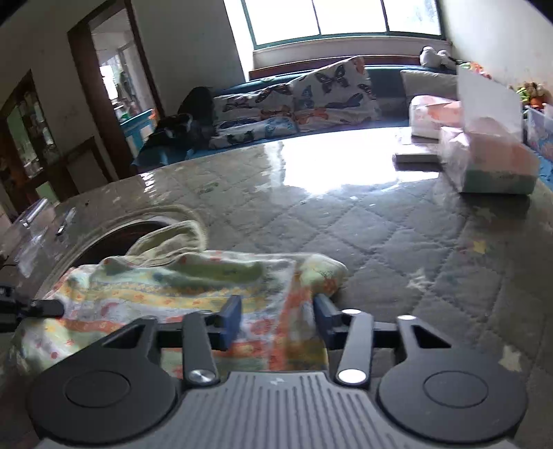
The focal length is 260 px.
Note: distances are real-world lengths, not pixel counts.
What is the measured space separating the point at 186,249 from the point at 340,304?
0.146 m

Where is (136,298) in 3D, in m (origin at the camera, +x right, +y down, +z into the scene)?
(-0.120, 0.050, 0.188)

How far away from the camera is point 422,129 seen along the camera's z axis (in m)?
0.351

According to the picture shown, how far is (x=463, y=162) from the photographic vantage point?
0.685 feet

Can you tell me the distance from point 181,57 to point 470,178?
217.9cm

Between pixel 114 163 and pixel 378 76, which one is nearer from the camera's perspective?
pixel 378 76

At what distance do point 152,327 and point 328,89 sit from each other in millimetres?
1783

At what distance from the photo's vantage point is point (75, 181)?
2.347 m

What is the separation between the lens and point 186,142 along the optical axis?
1422 mm

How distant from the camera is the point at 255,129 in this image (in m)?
1.527

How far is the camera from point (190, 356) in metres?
0.063

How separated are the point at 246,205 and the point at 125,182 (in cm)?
41.6

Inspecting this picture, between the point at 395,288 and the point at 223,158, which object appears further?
the point at 223,158

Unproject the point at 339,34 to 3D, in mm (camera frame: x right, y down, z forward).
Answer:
(616, -2027, 1851)

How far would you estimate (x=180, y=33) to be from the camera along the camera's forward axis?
142.2cm

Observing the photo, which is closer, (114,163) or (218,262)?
(218,262)

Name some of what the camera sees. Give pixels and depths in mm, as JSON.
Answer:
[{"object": "table", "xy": [397, 242], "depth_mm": 199}]

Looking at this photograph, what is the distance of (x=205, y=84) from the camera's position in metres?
1.712
